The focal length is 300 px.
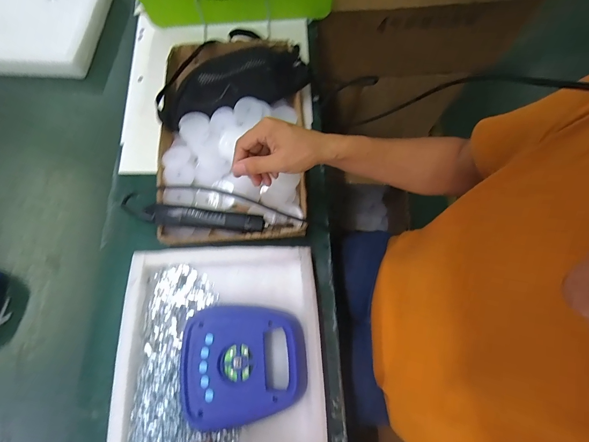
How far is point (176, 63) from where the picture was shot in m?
0.61

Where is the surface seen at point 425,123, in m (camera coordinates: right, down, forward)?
(0.585, -0.436, 1.353)

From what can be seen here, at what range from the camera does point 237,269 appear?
0.49 metres

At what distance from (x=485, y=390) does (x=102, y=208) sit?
640 millimetres

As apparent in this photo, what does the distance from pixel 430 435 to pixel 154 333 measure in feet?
1.35

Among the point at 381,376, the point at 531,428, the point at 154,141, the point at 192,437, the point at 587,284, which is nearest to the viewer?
the point at 587,284

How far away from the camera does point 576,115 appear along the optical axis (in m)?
0.28

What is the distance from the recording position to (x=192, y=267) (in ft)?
1.63

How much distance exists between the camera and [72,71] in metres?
0.61

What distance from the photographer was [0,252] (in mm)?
546

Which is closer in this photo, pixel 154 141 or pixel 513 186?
pixel 513 186

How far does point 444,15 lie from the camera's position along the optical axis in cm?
76.9

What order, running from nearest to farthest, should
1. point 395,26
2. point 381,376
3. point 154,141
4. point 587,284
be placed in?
point 587,284 → point 381,376 → point 154,141 → point 395,26

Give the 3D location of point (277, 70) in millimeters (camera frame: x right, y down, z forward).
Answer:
(-33, -283, 566)

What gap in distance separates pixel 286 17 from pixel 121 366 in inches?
28.55

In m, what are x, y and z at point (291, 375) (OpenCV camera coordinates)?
(-0.005, 0.216, 0.421)

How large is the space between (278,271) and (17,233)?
0.48m

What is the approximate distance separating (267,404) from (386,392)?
0.668 feet

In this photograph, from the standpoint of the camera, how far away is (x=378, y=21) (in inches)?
30.12

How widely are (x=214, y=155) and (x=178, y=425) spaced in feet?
1.38

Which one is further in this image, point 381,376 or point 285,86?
point 285,86

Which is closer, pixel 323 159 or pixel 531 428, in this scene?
pixel 531 428

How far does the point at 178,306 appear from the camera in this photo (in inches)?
18.67
